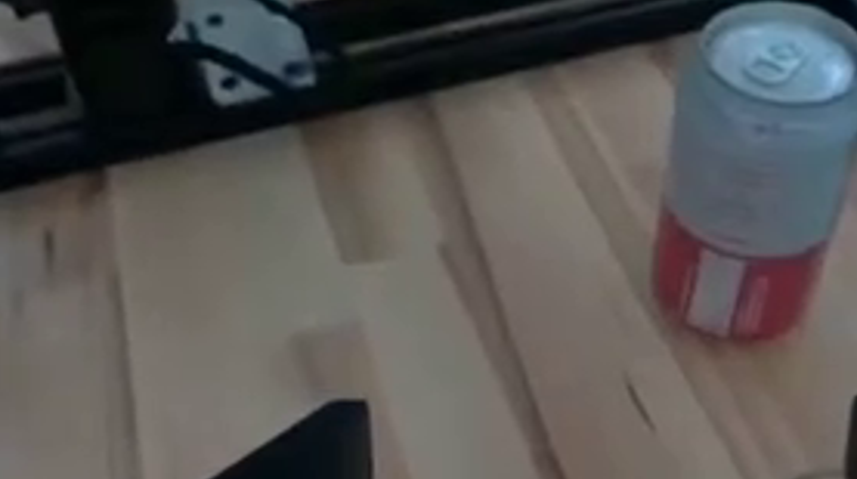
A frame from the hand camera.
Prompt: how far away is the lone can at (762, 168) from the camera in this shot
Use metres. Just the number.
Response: 0.327

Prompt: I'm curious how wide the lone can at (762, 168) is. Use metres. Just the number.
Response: 0.060

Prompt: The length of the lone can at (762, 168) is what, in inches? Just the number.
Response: 5.0

